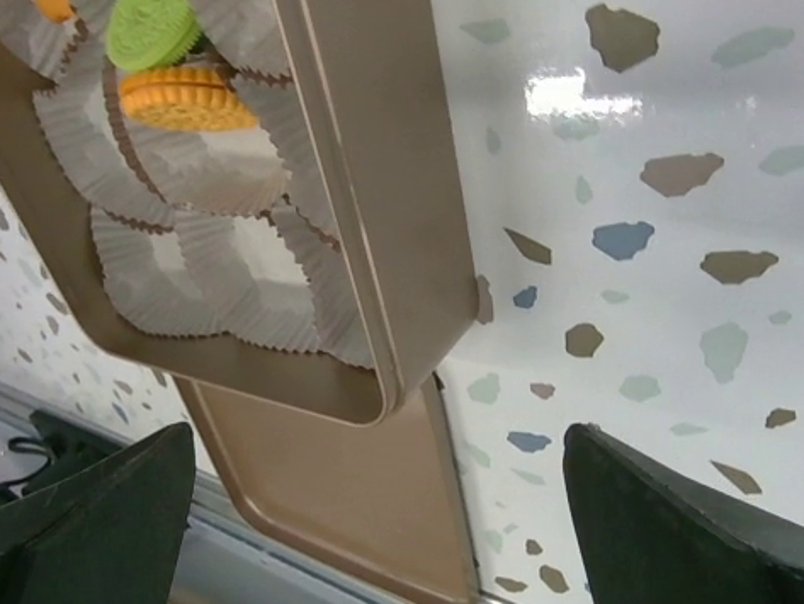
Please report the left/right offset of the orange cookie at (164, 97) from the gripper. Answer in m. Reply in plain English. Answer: Compared with the fingertips, the orange cookie at (164, 97) sits off to the side by 0.068 metres left.
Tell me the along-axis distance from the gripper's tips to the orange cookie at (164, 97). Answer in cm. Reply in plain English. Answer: Along the tool axis, the orange cookie at (164, 97) sits beyond the tool tip by 11.7 centimetres.
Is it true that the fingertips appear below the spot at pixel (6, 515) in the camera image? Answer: No.
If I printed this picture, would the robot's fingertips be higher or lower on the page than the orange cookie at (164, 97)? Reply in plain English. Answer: The robot's fingertips are lower in the picture.
